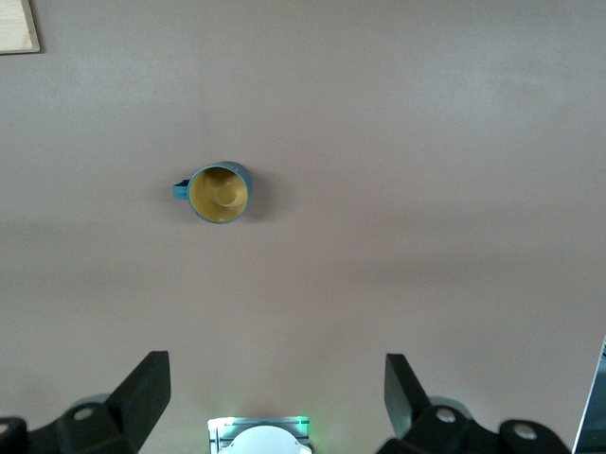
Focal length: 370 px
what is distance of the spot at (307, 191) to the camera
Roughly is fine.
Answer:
60 centimetres
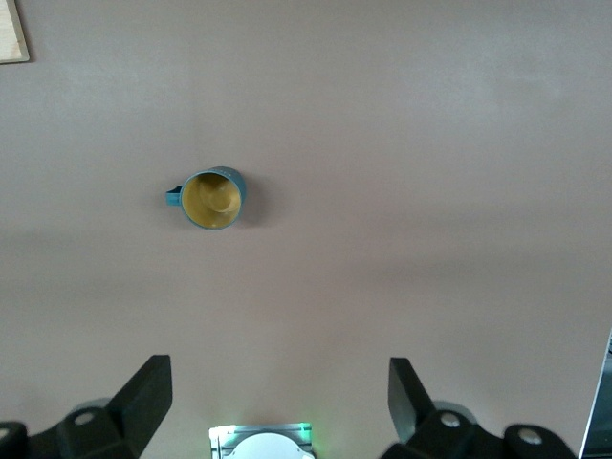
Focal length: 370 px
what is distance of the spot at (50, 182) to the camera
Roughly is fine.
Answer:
57 centimetres
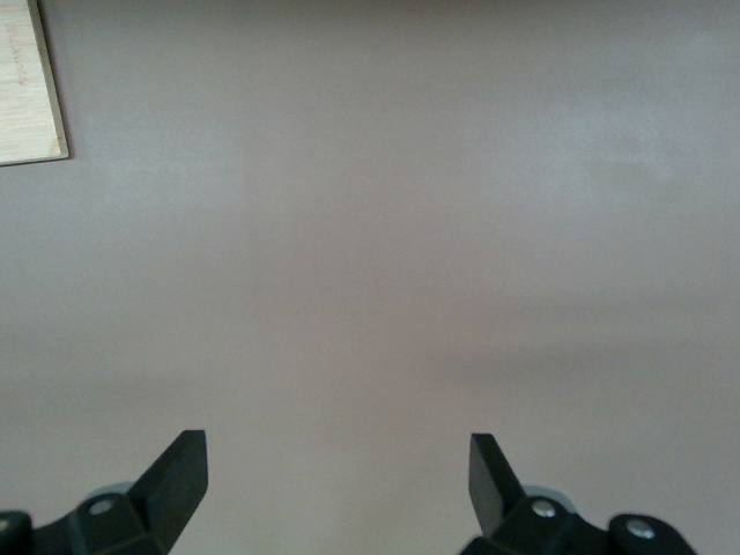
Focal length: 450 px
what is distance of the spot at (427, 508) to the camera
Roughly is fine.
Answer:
67 centimetres
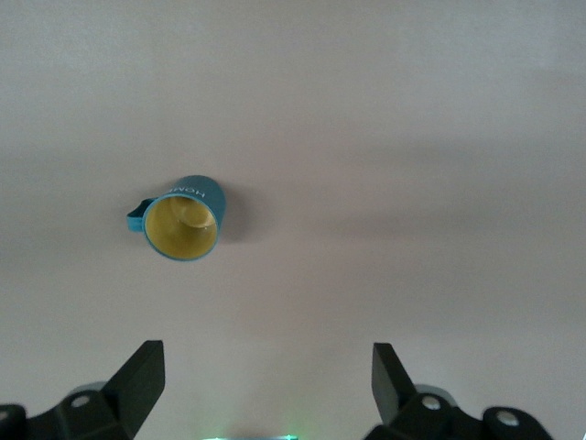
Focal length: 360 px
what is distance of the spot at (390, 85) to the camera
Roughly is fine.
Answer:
44 centimetres
